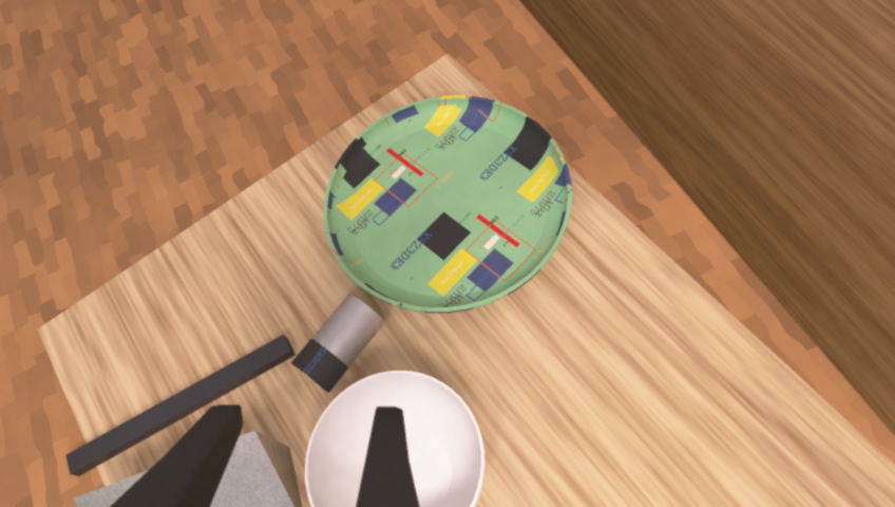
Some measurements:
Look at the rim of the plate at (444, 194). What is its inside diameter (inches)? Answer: 7
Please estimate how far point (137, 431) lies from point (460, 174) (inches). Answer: 12
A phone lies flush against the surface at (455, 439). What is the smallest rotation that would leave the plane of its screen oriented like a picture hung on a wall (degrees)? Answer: 45
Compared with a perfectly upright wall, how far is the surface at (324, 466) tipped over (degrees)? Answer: 16
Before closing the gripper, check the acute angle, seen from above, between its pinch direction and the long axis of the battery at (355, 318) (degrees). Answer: 54
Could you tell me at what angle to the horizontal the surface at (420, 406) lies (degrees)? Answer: 52
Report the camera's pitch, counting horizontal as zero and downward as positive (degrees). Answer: 63
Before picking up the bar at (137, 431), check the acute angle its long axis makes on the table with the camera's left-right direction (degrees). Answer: 29
